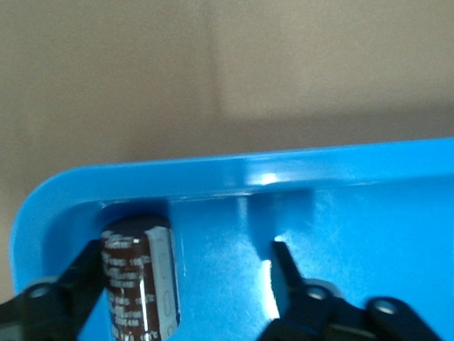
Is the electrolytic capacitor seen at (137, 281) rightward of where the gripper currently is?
no

